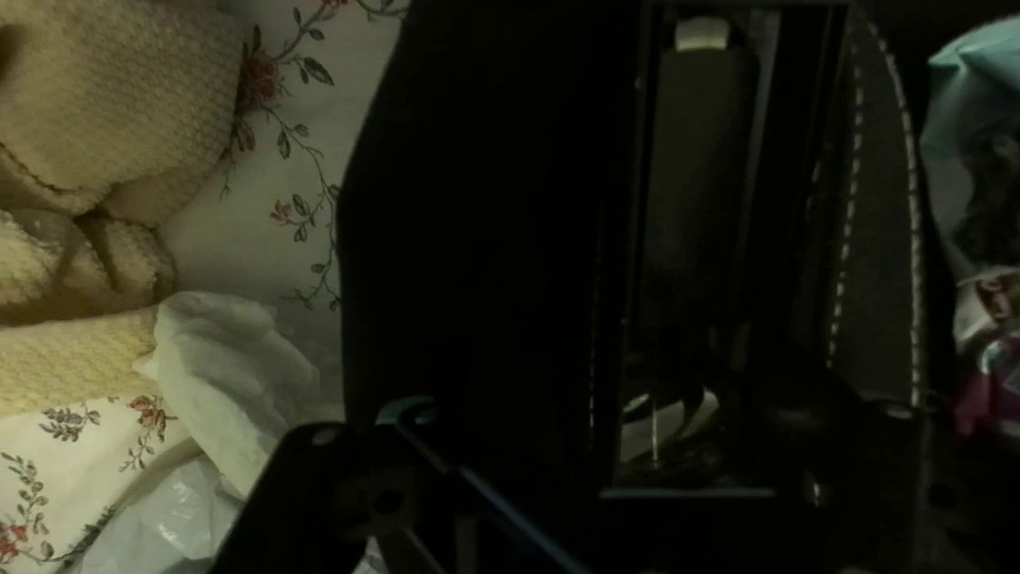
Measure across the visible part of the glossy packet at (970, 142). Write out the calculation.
Actual size ~ 7.2 cm
Edges: (970, 31), (970, 276)
Apparent size = 276 - 31 = 245 px
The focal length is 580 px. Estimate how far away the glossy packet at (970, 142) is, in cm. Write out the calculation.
Depth = focal length * actual size / apparent size = 580 * 7.2 / 245 = 17.0 cm
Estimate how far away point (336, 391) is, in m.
0.251
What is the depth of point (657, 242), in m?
0.163
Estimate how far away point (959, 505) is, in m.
0.114
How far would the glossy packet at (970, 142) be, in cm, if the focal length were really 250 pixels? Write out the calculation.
Depth = focal length * actual size / apparent size = 250 * 7.2 / 245 = 7.3 cm
